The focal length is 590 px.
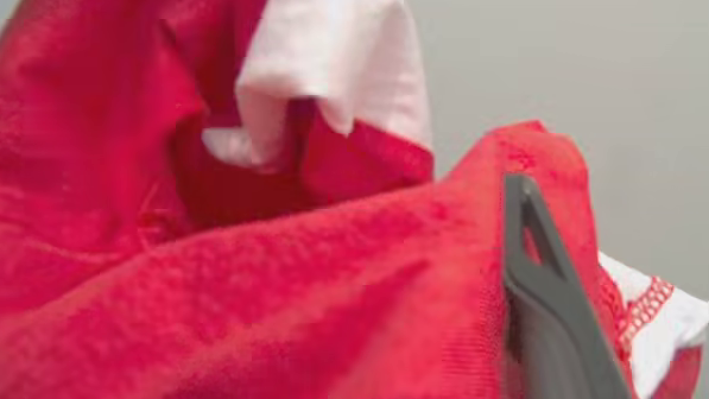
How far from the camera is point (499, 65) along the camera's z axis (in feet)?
1.931

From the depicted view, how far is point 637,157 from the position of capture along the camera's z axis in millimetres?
556

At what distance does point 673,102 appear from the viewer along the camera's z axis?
516 mm

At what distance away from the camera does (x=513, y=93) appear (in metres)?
0.593
